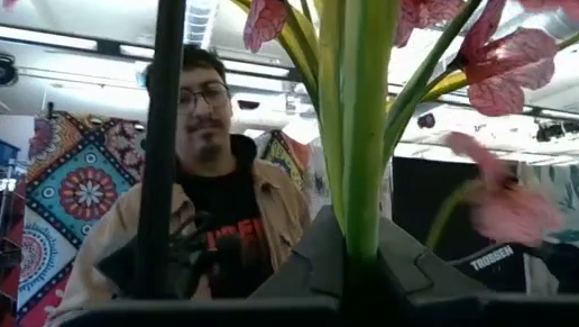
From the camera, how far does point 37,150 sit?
1.531m

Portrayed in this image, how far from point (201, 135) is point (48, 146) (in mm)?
1084

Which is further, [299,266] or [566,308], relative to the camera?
[299,266]

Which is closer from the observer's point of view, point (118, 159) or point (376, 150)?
point (376, 150)

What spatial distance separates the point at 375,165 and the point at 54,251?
171.6 cm

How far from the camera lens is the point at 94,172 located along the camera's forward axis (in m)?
1.600

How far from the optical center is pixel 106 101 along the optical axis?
3936 millimetres

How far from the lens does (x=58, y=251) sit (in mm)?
1476

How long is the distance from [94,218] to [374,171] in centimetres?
170.8

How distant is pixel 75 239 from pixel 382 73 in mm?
1715

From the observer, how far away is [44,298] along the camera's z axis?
1.423 metres

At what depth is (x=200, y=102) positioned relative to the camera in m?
0.811

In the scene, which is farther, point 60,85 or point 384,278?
point 60,85

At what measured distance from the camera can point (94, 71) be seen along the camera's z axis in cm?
372.3

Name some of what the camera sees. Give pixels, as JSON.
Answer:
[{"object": "tan jacket", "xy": [283, 209]}]

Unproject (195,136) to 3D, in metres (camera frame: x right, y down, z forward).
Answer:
(-0.208, -0.061, 0.824)

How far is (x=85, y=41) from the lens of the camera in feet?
10.126

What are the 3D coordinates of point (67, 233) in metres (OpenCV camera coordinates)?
(-0.891, 0.280, 1.502)
